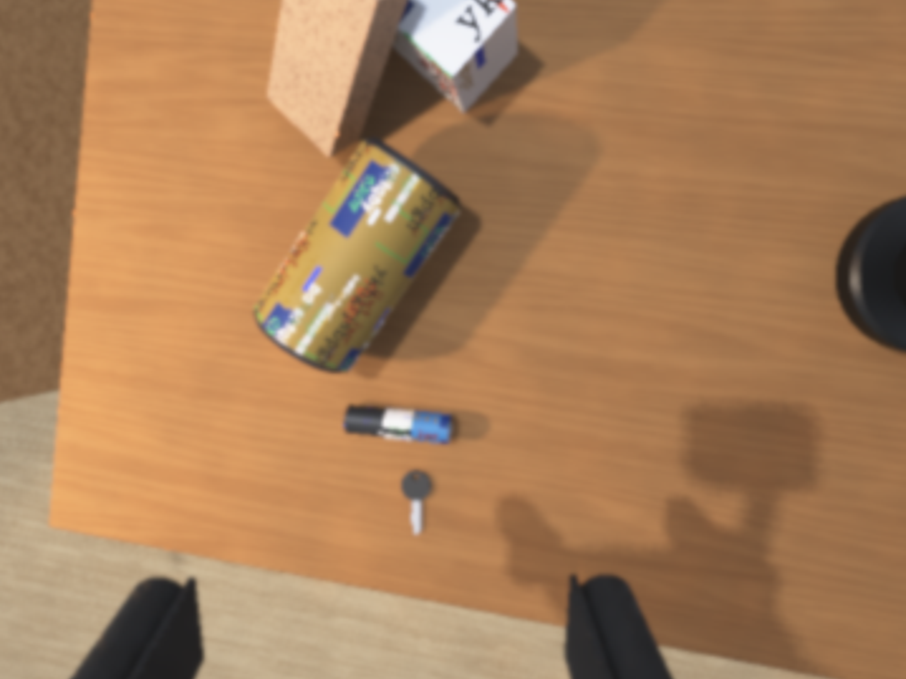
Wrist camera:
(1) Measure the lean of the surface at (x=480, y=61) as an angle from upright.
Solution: 1 degree
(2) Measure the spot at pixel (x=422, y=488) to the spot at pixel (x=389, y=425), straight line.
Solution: 2 in
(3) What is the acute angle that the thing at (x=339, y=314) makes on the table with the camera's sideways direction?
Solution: 55 degrees
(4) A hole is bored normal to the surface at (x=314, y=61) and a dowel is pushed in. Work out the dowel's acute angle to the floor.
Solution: 42 degrees
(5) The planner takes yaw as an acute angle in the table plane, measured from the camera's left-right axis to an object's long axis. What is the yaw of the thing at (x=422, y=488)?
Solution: 73 degrees
